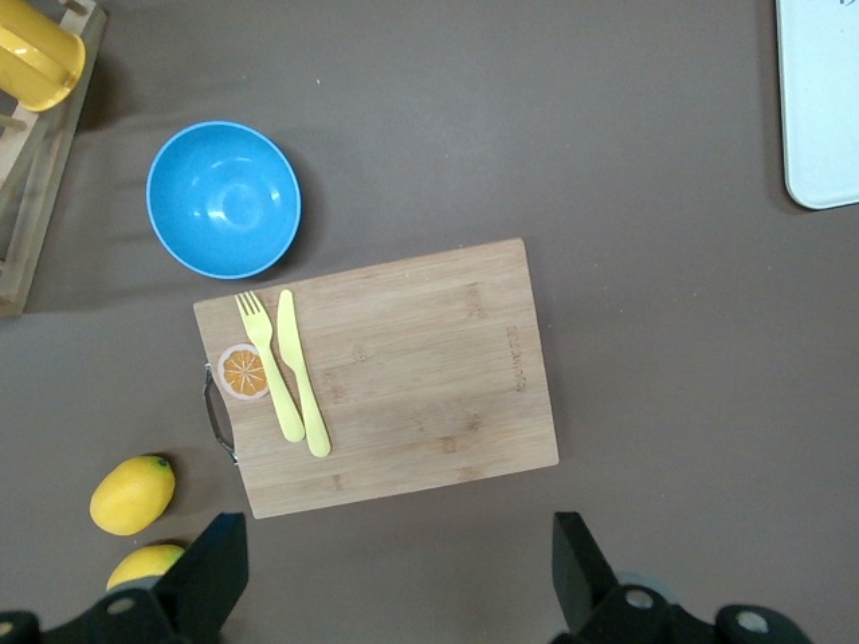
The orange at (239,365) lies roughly forty centimetres from the fingertips.
